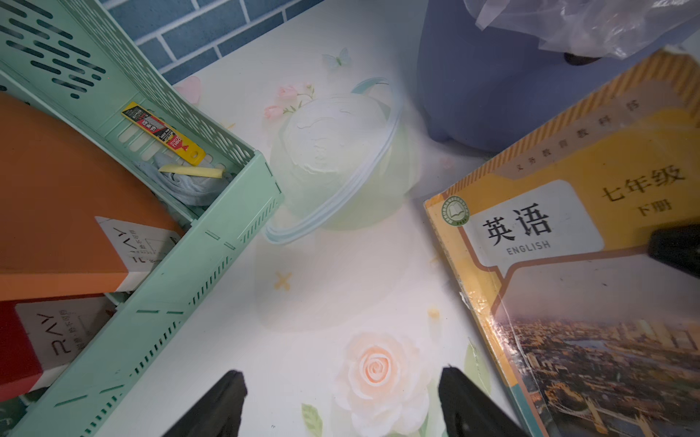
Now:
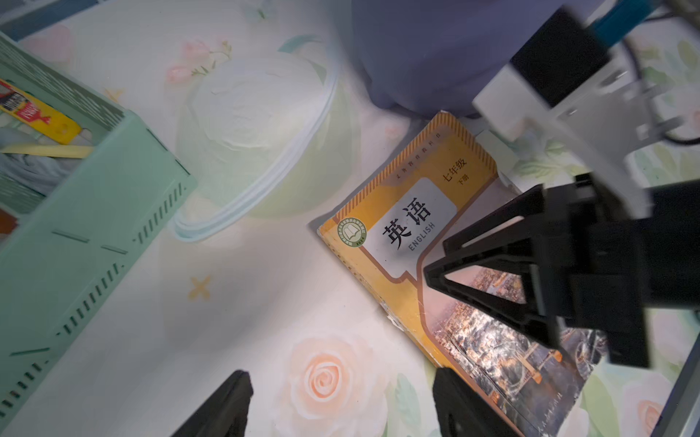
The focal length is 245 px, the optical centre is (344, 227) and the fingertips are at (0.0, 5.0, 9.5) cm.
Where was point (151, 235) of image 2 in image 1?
[250, 237]
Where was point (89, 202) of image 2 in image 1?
[226, 212]
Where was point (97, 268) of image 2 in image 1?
[218, 259]
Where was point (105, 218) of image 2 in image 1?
[231, 223]
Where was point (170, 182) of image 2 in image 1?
[269, 198]
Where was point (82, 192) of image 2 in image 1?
[224, 205]
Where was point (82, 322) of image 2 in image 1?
[202, 297]
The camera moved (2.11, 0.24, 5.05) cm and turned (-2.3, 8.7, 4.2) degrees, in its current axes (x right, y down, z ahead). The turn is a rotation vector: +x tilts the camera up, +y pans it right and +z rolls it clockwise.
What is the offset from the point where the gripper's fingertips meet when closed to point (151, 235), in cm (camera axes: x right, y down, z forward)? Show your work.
Same point in image 1: (250, 237)
Lens distortion: small
Corrected for the turn = (250, 237) rotated by (2.3, -8.7, -4.2) degrees = (205, 236)
Parallax in x = 205 − 151 = 54 px
Pixels from centre = 205 − 344 = -139 px
Depth = (focal length × move right − pixels from centre × move ahead) / parallax = (245 × 2.11 − (-139) × 5.05) / 54 = (516.95 − (-701.95)) / 54 = 1218.9 / 54 = 22.6 cm
Right of the camera = (x − centre x) × depth / focal length = (151 − 344) × 22.6 / 245 = -17.8 cm
Down from the camera = (y − centre y) × depth / focal length = (235 − 227) × 22.6 / 245 = 0.7 cm
Offset = (right, down, depth) − fingertips = (-17.8, 0.7, 22.6) − (0.0, 5.0, 9.5) = (-17.8, -4.3, 13.1) cm
If I closed now, would that point be between the fingertips? no
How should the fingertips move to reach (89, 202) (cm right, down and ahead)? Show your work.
Same point in image 1: (226, 212)
Lens distortion: small
Corrected for the turn = (226, 212) rotated by (2.3, -8.7, -4.2) degrees = (174, 211)
Parallax in x = 174 − 89 = 85 px
Pixels from centre = 174 − 344 = -170 px
Depth = (focal length × move right − pixels from centre × move ahead) / parallax = (245 × 2.11 − (-170) × 5.05) / 85 = (516.95 − (-858.5)) / 85 = 1375.45 / 85 = 16.2 cm
Right of the camera = (x − centre x) × depth / focal length = (89 − 344) × 16.2 / 245 = -16.9 cm
Down from the camera = (y − centre y) × depth / focal length = (202 − 227) × 16.2 / 245 = -1.7 cm
Offset = (right, down, depth) − fingertips = (-16.9, -1.7, 16.2) − (0.0, 5.0, 9.5) = (-16.9, -6.7, 6.7) cm
If I closed now, would that point be between the fingertips? no
